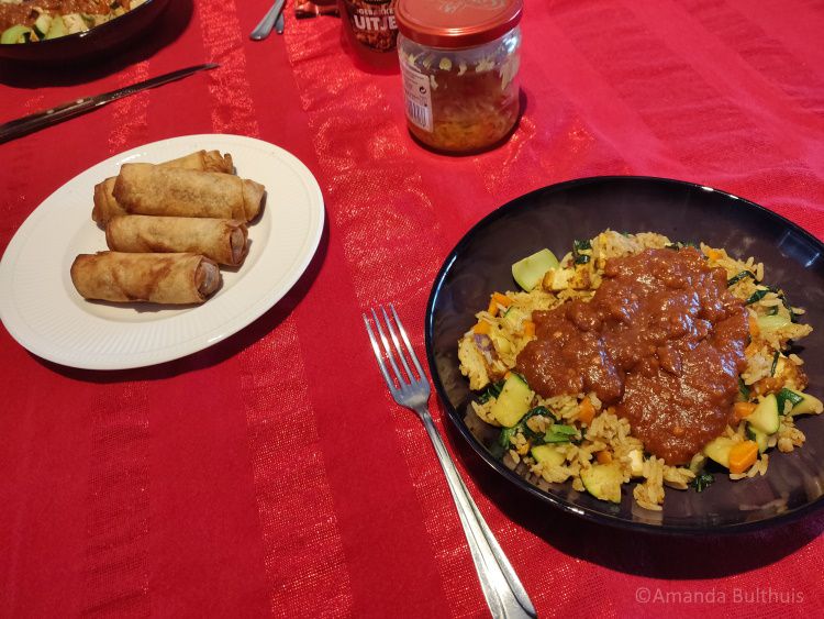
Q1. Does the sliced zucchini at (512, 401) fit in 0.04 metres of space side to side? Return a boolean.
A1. true

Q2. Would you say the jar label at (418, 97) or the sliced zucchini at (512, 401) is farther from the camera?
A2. the jar label

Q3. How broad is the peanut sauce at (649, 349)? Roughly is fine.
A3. about 0.11 metres

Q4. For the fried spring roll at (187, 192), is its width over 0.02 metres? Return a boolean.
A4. true

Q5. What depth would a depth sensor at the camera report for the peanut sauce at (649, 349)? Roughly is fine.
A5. about 0.36 metres

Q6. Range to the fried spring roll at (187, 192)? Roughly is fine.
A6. about 0.47 metres

